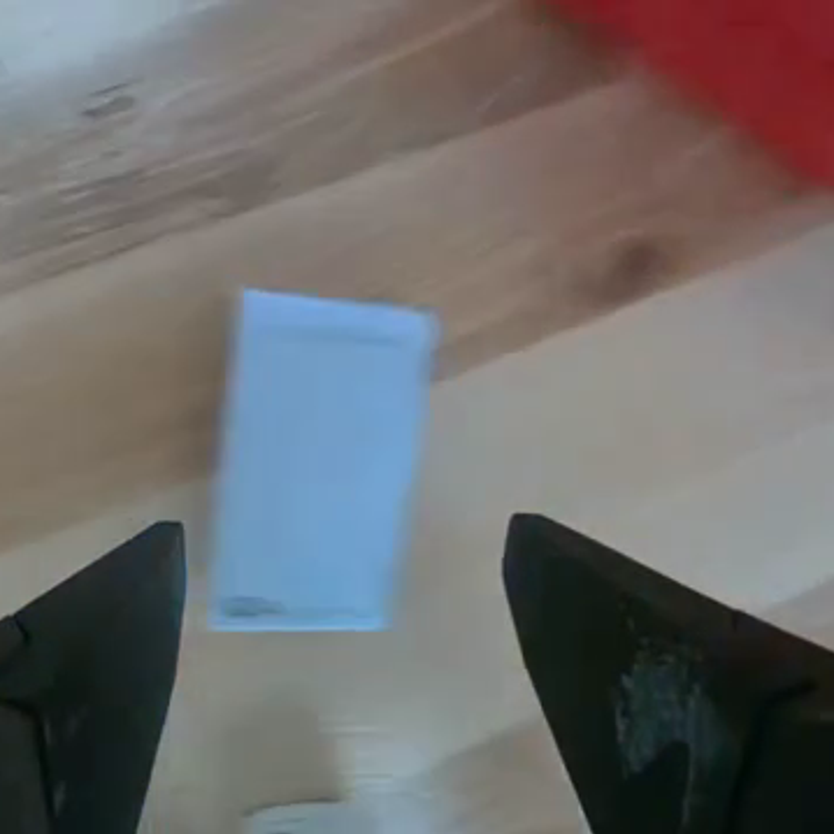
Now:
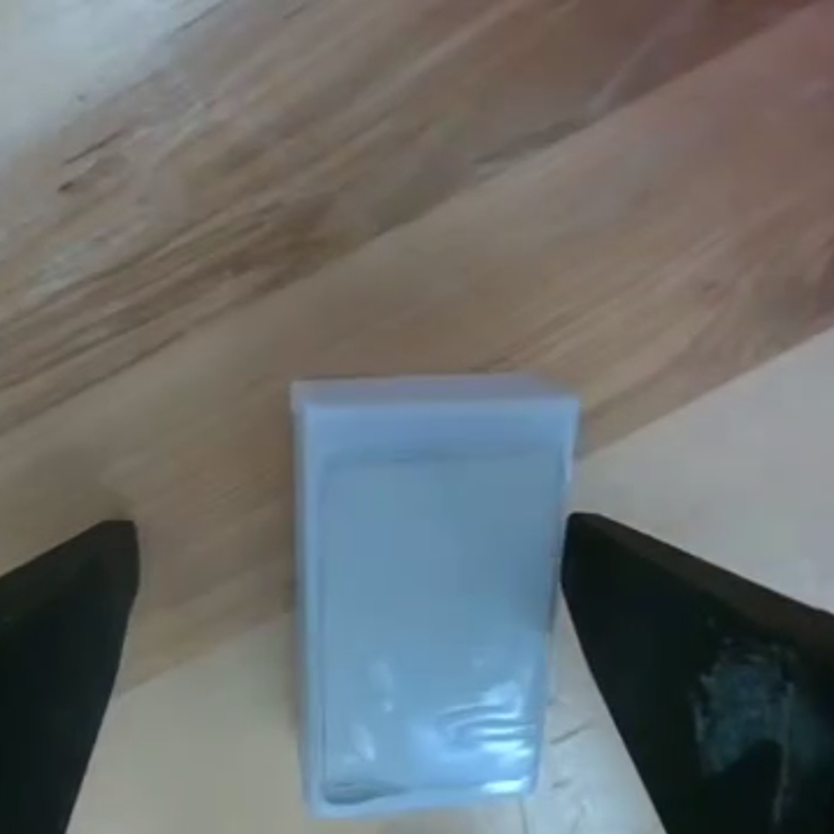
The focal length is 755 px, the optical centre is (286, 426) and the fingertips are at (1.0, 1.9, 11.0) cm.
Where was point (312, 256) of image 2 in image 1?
[264, 195]
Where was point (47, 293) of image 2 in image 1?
[61, 189]
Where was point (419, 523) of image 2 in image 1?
[318, 392]
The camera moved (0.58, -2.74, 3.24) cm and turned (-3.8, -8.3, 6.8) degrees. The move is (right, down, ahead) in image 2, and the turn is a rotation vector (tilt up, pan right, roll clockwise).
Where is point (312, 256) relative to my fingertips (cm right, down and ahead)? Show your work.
Same point in image 1: (264, 195)
Lens distortion: small
With the camera's turn undone = (264, 195) rotated by (3.8, 8.3, -6.8) degrees = (343, 136)
Parallax in y = 136 - 256 = -120 px
Pixels from centre = 136 - 426 = -290 px
Depth = (focal length × move down - pixels from centre × move ahead) / parallax = (755 × (-2.74) - (-290) × 3.24) / (-120) = (-2068.7 - (-939.6)) / (-120) = -1129.1 / (-120) = 9.4 cm
Right of the camera = (x - centre x) × depth / focal length = (312 - 286) × 9.4 / 755 = 0.3 cm
Down from the camera = (y - centre y) × depth / focal length = (256 - 426) × 9.4 / 755 = -2.1 cm
Offset = (right, down, depth) - fingertips = (0.3, -2.1, 9.4) - (1.0, 1.9, 11.0) = (-0.7, -4.0, -1.6) cm
Between the fingers? no
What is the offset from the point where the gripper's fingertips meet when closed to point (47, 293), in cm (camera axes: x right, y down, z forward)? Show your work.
Same point in image 1: (61, 189)
Lens distortion: small
With the camera's turn undone = (61, 189) rotated by (3.8, 8.3, -6.8) degrees = (143, 164)
Parallax in y = 164 - 293 = -129 px
Pixels from centre = 164 - 426 = -262 px
Depth = (focal length × move down - pixels from centre × move ahead) / parallax = (755 × (-2.74) - (-262) × 3.24) / (-129) = (-2068.7 - (-848.88)) / (-129) = -1219.82 / (-129) = 9.5 cm
Right of the camera = (x - centre x) × depth / focal length = (47 - 286) × 9.5 / 755 = -3.0 cm
Down from the camera = (y - centre y) × depth / focal length = (293 - 426) × 9.5 / 755 = -1.7 cm
Offset = (right, down, depth) - fingertips = (-3.0, -1.7, 9.5) - (1.0, 1.9, 11.0) = (-4.0, -3.6, -1.5) cm
Between the fingers? no
